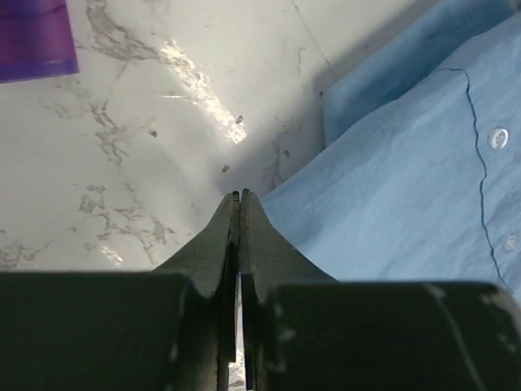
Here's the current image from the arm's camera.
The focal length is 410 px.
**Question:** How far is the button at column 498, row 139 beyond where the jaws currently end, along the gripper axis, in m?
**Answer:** Measured along the approach axis, the fingertips are short of the button at column 498, row 139 by 0.07 m.

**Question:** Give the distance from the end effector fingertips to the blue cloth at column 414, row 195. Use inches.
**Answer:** The gap between the jaw tips and the blue cloth at column 414, row 195 is about 4 in.

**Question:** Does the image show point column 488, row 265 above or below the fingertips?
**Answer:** Point column 488, row 265 appears below the fingertips in the image.

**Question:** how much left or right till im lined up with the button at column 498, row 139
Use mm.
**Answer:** Compared with the fingertips, the button at column 498, row 139 sits off to the side by 145 mm to the right.

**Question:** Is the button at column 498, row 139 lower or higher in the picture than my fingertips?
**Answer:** The button at column 498, row 139 is higher in the picture.

